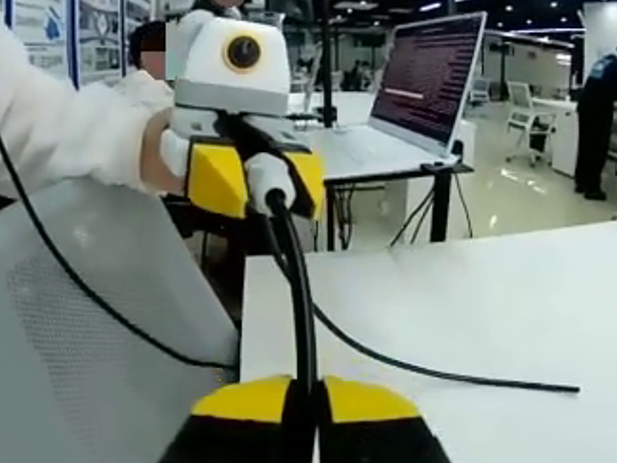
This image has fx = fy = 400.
Operator: In this picture, how far from the camera is the spot at 258,361?
[a] 1.41 metres [b] 0.42 metres [c] 0.77 metres
Robot: [b] 0.42 metres
Operator: What depth would a depth sensor at the camera report for the spot at 212,27?
[a] 0.06 metres [b] 0.45 metres [c] 0.23 metres [d] 0.12 metres
Robot: [c] 0.23 metres
Operator: From this vantage point, how far off is the spot at 397,332?
[a] 0.24 metres [b] 0.46 metres
Robot: [b] 0.46 metres
Operator: Say whether the spot at 528,14 is located less than 2 metres from the camera that shot this.
[a] Yes [b] No
Robot: [b] No
Operator: How much deeper does the spot at 124,44 sit in the image than the spot at 616,429?
[a] 2.74 metres [b] 10.53 metres [c] 5.37 metres [d] 20.64 metres
Robot: [a] 2.74 metres
Operator: Distance of the spot at 397,332 relative to the spot at 124,44?
[a] 3.54 metres [b] 1.94 metres [c] 6.44 metres
Robot: [a] 3.54 metres
